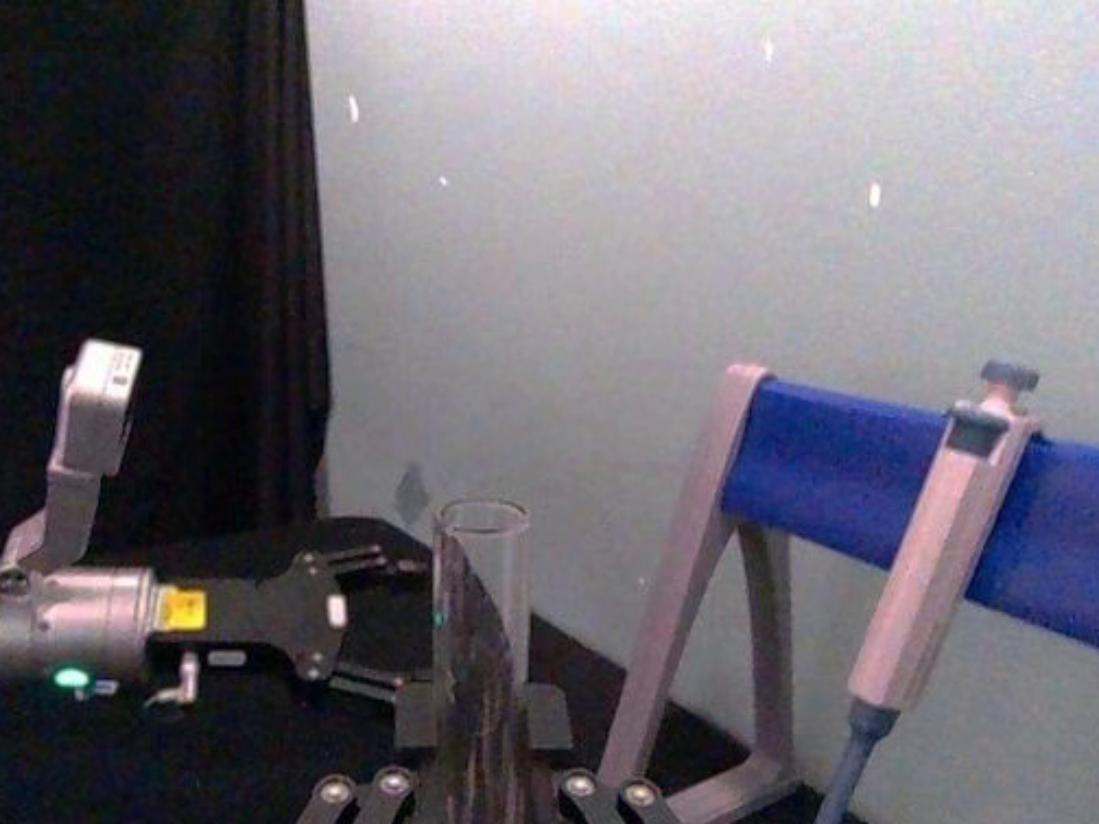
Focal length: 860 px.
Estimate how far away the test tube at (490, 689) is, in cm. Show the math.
True size ≈ 1.5 cm
Edge pixels: (433, 689), (523, 689)
Size in pixels = 523 - 433 = 90 px
Depth = focal length × true size / size in pixels = 860 × 1.5 / 90 = 14.3 cm
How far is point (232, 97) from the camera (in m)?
0.985
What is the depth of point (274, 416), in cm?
104.0
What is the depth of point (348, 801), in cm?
13.1
